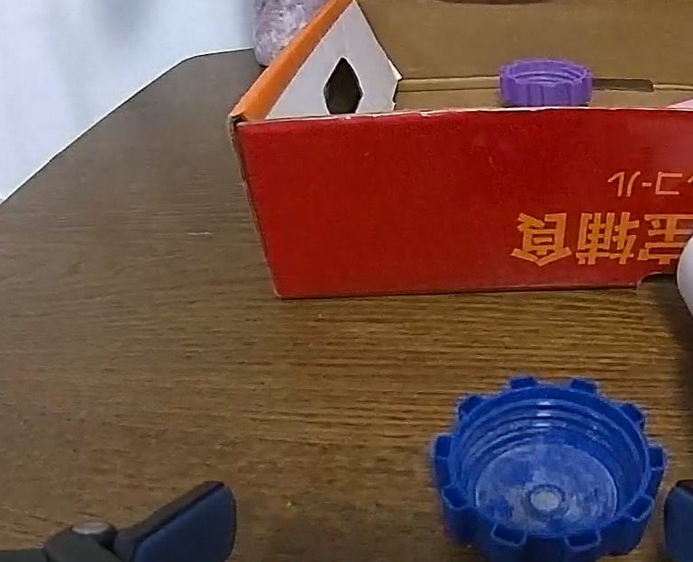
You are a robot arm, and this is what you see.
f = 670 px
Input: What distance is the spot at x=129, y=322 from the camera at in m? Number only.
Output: 0.257
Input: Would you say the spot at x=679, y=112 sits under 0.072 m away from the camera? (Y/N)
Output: N
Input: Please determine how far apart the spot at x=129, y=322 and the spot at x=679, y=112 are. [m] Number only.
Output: 0.212
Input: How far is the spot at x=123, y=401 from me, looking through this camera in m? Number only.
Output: 0.220
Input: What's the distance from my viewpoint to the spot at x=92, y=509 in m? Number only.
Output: 0.182
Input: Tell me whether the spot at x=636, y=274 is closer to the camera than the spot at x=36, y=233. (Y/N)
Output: Y
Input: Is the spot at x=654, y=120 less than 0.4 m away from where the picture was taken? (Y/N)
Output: Y
